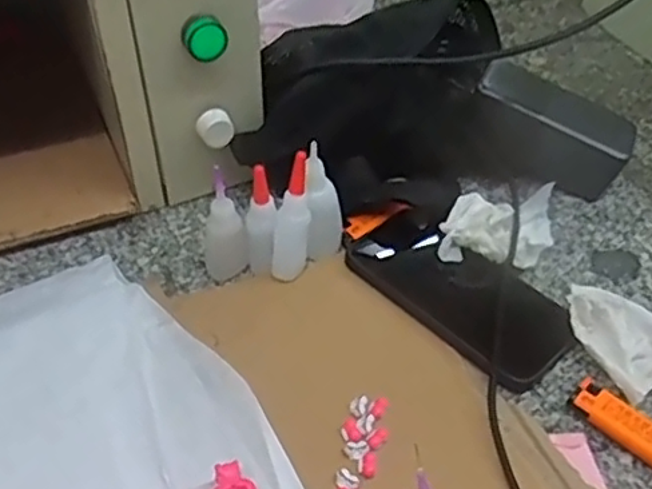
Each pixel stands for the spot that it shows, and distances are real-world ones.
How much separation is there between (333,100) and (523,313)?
0.213m

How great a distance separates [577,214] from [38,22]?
0.480 metres

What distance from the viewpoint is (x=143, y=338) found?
486 millimetres

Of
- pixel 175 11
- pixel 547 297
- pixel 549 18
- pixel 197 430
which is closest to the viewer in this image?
pixel 197 430

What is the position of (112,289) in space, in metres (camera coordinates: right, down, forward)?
(-0.147, 0.031, 0.516)

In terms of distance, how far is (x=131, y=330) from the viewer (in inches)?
19.27

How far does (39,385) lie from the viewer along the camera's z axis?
0.454 m

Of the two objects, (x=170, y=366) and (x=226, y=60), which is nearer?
(x=170, y=366)

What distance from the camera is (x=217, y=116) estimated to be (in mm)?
550

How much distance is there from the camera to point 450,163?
63.1 cm

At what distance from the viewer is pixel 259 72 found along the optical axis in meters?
0.558

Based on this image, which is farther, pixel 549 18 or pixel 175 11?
pixel 549 18

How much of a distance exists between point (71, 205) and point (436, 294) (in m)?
0.286

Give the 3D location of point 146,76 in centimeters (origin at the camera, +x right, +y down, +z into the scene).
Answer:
(-12.2, -11.2, 52.0)

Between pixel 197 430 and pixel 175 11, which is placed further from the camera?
pixel 175 11

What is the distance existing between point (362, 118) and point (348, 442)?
262 millimetres

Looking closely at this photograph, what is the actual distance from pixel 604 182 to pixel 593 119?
52mm

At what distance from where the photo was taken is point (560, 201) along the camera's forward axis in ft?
2.034

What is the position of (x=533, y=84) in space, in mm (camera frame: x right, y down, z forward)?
(166, -127, 618)

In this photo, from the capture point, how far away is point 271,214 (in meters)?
0.523

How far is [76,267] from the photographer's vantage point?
0.534m

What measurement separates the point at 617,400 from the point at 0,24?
22.79 inches

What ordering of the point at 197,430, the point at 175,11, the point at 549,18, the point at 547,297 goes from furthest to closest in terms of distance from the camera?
1. the point at 549,18
2. the point at 547,297
3. the point at 175,11
4. the point at 197,430
